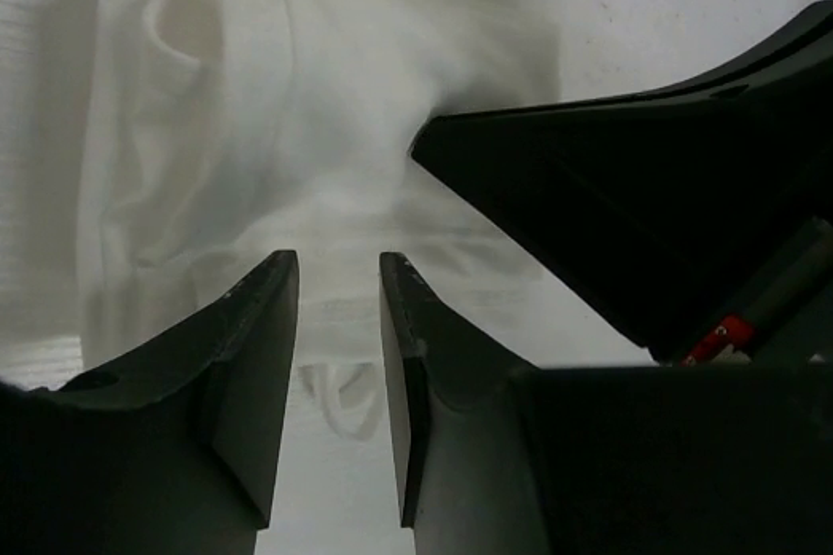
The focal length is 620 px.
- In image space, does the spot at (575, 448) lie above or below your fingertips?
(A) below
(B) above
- (A) below
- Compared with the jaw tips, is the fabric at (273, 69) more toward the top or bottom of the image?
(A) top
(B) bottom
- (A) top
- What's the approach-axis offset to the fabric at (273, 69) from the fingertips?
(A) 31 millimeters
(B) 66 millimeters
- (A) 31 millimeters
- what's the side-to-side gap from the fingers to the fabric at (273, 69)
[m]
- left 0.014 meters
